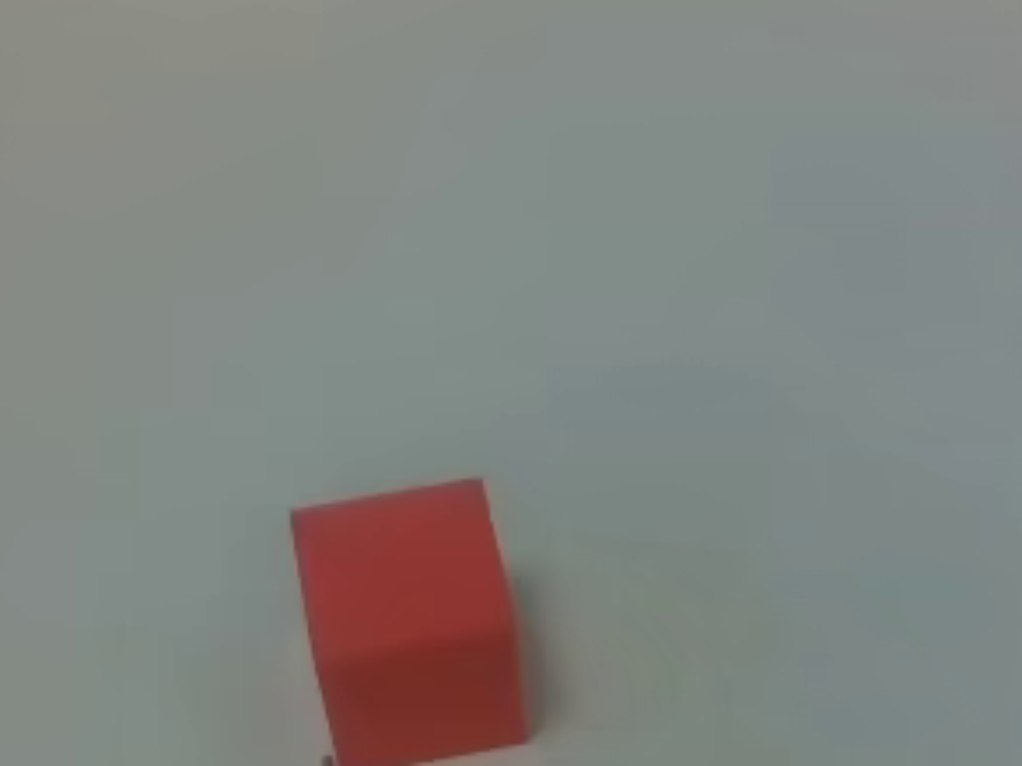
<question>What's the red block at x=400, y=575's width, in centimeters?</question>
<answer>4.0 cm</answer>
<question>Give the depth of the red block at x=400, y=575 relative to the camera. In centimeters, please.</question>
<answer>42.4 cm</answer>
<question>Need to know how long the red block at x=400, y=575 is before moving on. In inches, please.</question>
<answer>2.2 in</answer>
